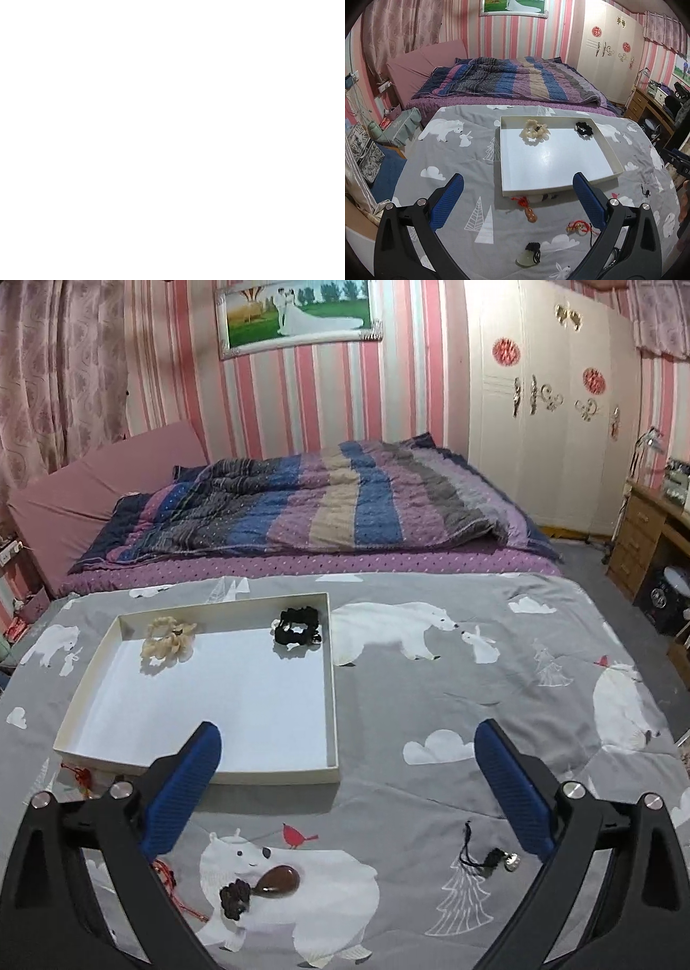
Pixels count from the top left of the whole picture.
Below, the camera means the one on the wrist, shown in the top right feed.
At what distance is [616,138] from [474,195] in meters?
0.520

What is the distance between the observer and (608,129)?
1.486 feet

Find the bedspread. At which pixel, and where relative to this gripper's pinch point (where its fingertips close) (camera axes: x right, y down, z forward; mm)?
(466, 164), offset (-127, 31, 180)

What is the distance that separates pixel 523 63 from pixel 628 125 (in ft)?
5.974

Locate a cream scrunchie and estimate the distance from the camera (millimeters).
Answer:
(535, 131), 382 millimeters

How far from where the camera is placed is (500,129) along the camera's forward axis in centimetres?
40.0

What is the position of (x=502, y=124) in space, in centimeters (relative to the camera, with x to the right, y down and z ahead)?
(-4.7, -4.1, 41.3)

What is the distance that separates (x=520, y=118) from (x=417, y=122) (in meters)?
1.153

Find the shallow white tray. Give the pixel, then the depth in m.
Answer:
(560, 161), 0.336 m

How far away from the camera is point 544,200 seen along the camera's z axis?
0.847ft

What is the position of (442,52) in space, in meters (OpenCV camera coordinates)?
(-1.186, -1.353, 1.535)

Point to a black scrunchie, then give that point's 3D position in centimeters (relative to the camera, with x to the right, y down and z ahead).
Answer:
(584, 129), at (23.5, -3.1, 42.7)

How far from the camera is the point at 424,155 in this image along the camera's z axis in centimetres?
30.9

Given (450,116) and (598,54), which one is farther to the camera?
(598,54)

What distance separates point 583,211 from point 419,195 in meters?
0.376

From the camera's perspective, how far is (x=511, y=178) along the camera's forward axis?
0.293 meters

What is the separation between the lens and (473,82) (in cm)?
126.0

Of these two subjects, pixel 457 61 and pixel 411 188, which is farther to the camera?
pixel 457 61

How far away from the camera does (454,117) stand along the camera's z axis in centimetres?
44.2

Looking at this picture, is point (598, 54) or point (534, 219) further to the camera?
point (598, 54)

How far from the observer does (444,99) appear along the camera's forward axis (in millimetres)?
1078
